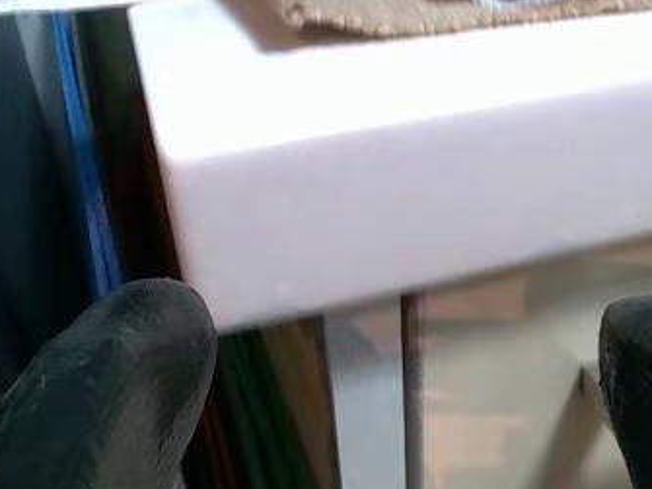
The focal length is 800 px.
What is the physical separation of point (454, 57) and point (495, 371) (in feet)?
0.26

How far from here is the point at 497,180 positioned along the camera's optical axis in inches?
5.88

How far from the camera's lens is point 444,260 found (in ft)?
0.51

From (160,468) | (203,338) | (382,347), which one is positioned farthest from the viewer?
(382,347)

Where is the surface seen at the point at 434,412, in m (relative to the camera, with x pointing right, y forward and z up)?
(0.027, 0.197, -0.042)

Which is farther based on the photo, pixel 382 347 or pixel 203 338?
pixel 382 347

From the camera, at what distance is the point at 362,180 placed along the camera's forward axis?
0.14 meters

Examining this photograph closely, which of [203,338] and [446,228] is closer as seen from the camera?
[203,338]

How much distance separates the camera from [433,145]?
0.14 metres

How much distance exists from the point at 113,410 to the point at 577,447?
0.581 ft

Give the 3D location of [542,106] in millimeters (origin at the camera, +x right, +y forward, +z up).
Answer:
(40, 145, 25)

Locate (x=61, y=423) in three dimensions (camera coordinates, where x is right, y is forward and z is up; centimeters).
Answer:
(-2.3, 6.8, -1.5)

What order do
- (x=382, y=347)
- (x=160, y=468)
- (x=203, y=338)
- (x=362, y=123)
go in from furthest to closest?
(x=382, y=347) → (x=362, y=123) → (x=203, y=338) → (x=160, y=468)

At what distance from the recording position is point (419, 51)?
16.1cm

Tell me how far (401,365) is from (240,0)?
97mm

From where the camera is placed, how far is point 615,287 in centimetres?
18.7

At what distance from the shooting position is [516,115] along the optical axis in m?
0.14

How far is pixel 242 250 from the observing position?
0.464 feet

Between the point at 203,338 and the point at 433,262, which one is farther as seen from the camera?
the point at 433,262

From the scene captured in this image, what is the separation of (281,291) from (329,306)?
11 millimetres

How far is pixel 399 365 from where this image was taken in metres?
0.18

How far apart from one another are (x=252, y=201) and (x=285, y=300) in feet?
0.07

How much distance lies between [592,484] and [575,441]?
0.02 m
